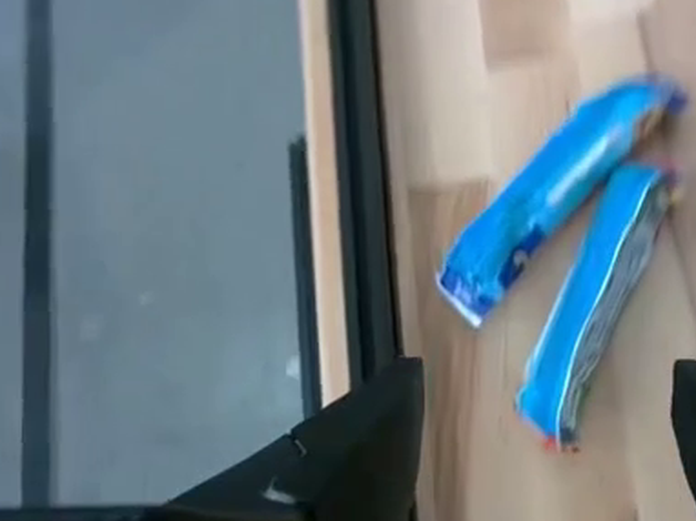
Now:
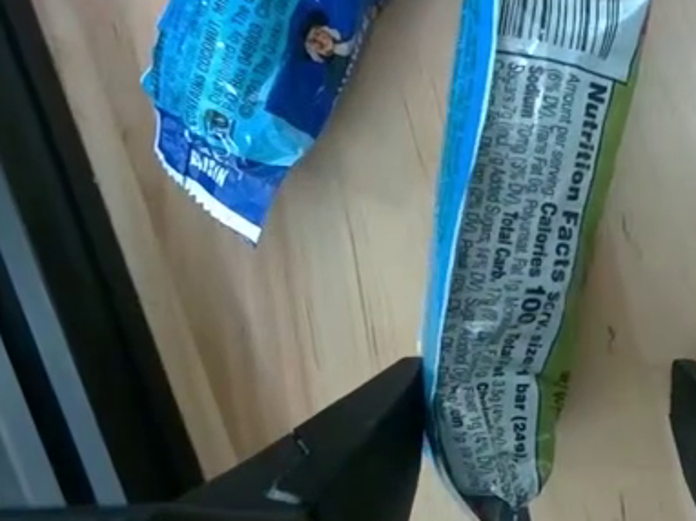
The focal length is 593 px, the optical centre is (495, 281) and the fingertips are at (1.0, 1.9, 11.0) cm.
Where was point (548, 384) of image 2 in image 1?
[584, 388]
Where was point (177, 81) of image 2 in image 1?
[465, 261]
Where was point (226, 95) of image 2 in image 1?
[484, 271]
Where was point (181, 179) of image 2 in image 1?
[449, 296]
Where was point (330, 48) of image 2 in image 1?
[522, 259]
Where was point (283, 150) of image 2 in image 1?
[496, 294]
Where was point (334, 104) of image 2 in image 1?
[516, 279]
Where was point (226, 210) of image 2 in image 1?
[468, 313]
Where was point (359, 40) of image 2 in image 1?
[531, 258]
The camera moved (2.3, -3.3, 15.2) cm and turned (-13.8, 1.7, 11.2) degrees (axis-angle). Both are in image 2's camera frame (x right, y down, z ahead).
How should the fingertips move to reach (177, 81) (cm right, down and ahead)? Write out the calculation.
Match in image 1: (465, 261)
Lens distortion: small
Corrected for the turn = (465, 261) rotated by (13.8, -1.7, -11.2) degrees = (428, 123)
Parallax in x = 428 - 177 = 251 px
Pixels from centre = 428 - 495 = -67 px
Depth = (focal length · move right - pixels from centre · move ahead) / parallax = (593 · 2.3 - (-67) · 15.2) / 251 = (1363.9 - (-1018.4)) / 251 = 2382.3 / 251 = 9.5 cm
Right of the camera = (x - centre x) · depth / focal length = (177 - 495) · 9.5 / 593 = -5.1 cm
Down from the camera = (y - centre y) · depth / focal length = (81 - 281) · 9.5 / 593 = -3.2 cm
From the fingertips = (right, down, depth) - fingertips = (-5.1, -3.2, 9.5) - (1.0, 1.9, 11.0) = (-6.1, -5.1, -1.5) cm
Would the fingertips close on that exact spot? no
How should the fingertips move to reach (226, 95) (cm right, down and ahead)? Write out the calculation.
Match in image 1: (484, 271)
Lens distortion: small
Corrected for the turn = (484, 271) rotated by (13.8, -1.7, -11.2) degrees = (450, 130)
Parallax in x = 450 - 226 = 224 px
Pixels from centre = 450 - 495 = -45 px
Depth = (focal length · move right - pixels from centre · move ahead) / parallax = (593 · 2.3 - (-45) · 15.2) / 224 = (1363.9 - (-684)) / 224 = 2047.9 / 224 = 9.1 cm
Right of the camera = (x - centre x) · depth / focal length = (226 - 495) · 9.1 / 593 = -4.1 cm
Down from the camera = (y - centre y) · depth / focal length = (95 - 281) · 9.1 / 593 = -2.9 cm
From the fingertips = (right, down, depth) - fingertips = (-4.1, -2.9, 9.1) - (1.0, 1.9, 11.0) = (-5.1, -4.8, -1.9) cm
Would the fingertips close on that exact spot? no
